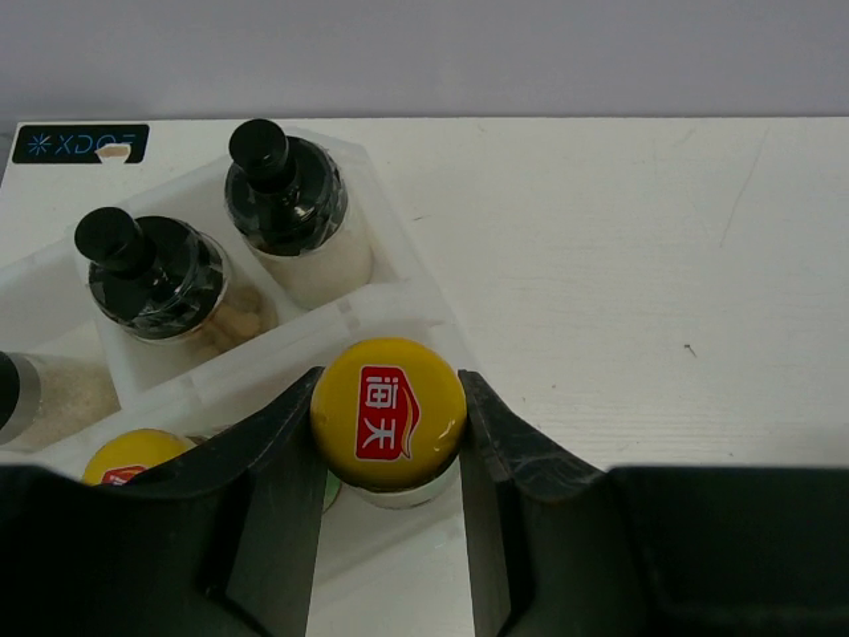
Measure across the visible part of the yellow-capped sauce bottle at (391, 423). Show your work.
Actual size ≈ 3.2 cm
Edges: (312, 423), (464, 423)
Size in pixels = 464 - 312 = 152 px
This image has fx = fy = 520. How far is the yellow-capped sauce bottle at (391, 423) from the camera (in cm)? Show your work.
Depth = focal length × actual size / size in pixels = 520 × 3.2 / 152 = 10.9 cm
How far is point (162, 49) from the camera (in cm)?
34.4
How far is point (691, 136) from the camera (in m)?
0.374
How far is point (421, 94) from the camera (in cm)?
36.7
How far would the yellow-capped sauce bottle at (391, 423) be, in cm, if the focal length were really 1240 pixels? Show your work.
Depth = focal length × actual size / size in pixels = 1240 × 3.2 / 152 = 26.1 cm
